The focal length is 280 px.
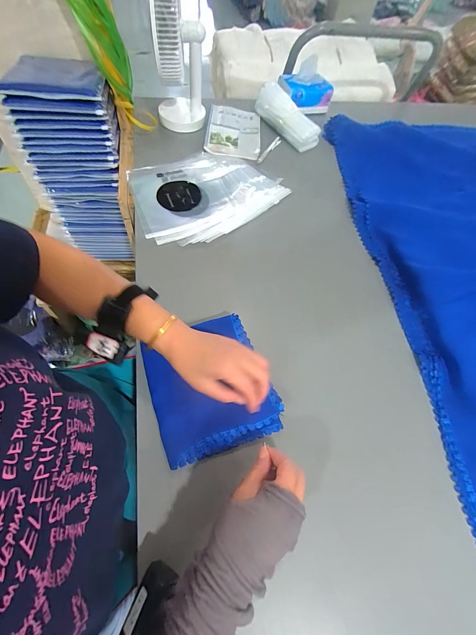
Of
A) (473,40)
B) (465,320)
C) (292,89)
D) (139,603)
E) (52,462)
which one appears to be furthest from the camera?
(473,40)

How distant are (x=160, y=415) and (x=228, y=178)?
0.56 meters

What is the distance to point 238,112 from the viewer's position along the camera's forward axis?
78.7 centimetres

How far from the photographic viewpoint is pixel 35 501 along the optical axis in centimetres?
20.1

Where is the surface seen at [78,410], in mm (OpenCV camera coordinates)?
(-156, 90, 261)

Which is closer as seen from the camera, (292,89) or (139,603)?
(139,603)

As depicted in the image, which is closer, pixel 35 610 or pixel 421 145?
pixel 35 610

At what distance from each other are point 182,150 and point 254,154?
7.61 inches

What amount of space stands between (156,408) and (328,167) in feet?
2.29

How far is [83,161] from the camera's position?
61.1 centimetres

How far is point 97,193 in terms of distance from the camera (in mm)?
681

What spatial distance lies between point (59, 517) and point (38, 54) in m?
0.83

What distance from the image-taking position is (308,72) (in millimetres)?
791

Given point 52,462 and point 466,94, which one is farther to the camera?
point 466,94

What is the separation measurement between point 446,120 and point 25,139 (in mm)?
1196

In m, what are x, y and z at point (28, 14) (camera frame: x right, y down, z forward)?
(-0.399, -0.569, 0.518)

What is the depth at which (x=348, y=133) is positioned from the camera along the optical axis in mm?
807

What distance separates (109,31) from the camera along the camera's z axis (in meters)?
0.55

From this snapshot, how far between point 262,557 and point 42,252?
39.6 centimetres

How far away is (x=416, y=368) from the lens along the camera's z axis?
1.640ft

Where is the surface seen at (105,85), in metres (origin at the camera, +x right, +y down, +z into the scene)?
(-0.282, -0.483, 0.582)

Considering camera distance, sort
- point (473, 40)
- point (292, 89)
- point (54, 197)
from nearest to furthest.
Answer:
point (54, 197) < point (292, 89) < point (473, 40)

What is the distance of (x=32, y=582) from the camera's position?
0.589 feet
